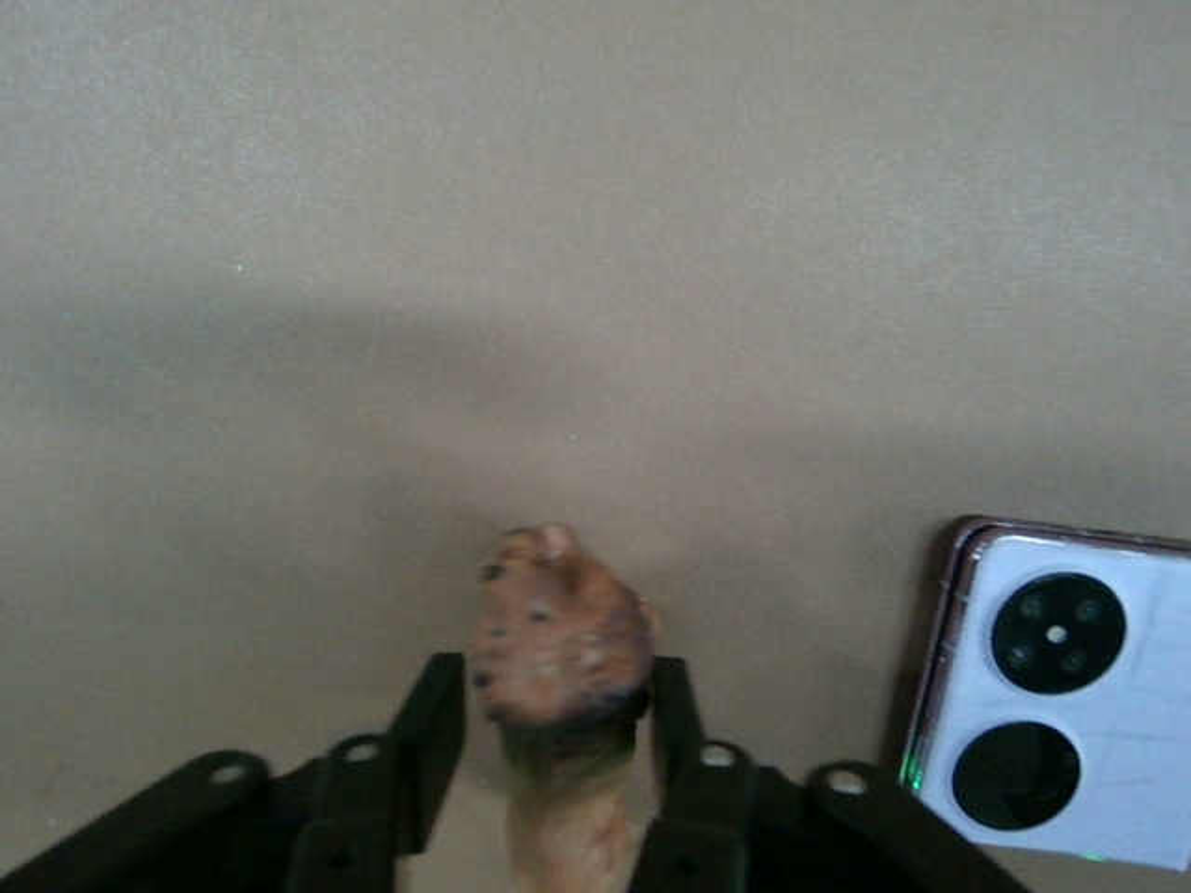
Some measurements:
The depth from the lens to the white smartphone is 173 millimetres.
